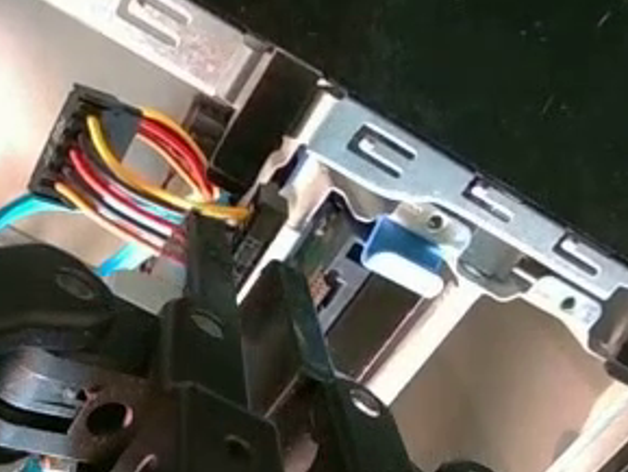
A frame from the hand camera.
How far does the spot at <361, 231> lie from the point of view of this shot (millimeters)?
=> 186 millimetres.
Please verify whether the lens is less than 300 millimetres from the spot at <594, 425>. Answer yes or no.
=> Yes.
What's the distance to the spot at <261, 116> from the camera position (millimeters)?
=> 155 millimetres.
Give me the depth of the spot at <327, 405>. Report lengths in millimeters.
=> 127 millimetres.
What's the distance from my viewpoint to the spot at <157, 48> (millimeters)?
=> 148 millimetres.
